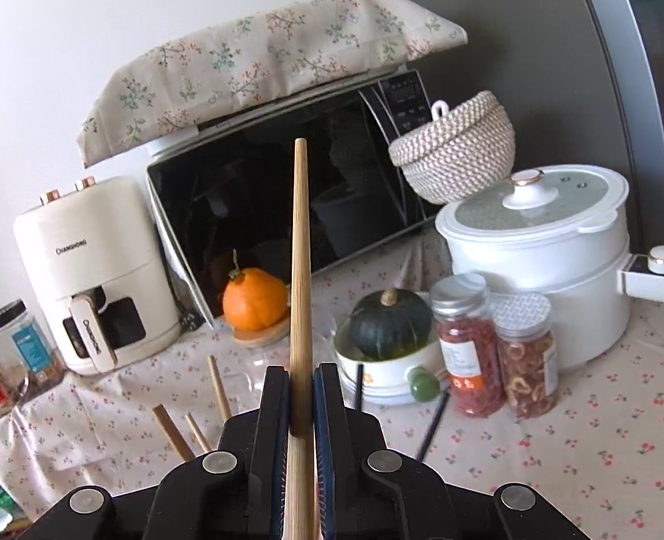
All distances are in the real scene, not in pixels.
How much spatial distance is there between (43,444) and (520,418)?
0.71 metres

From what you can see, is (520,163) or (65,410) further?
(520,163)

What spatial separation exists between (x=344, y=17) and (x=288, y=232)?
34.7cm

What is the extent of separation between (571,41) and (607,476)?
0.60 meters

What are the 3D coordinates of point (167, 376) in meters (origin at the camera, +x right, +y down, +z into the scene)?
(-0.266, 0.175, 0.640)

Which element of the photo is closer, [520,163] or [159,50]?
[159,50]

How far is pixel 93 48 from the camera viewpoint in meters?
0.72

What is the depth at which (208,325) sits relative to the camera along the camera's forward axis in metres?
0.69

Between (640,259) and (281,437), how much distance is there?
454 millimetres

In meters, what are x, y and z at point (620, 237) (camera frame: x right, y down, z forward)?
(0.308, -0.032, 0.375)

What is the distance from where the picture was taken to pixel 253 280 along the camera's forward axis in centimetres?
49.9

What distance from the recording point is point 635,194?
0.55 meters

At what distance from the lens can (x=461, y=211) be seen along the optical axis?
0.50m

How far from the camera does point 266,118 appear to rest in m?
0.58

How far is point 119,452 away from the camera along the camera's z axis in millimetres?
597

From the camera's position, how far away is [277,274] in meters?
0.64

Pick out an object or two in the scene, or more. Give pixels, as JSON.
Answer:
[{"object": "wooden chopstick", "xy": [300, 278]}]

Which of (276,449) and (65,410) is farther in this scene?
(65,410)
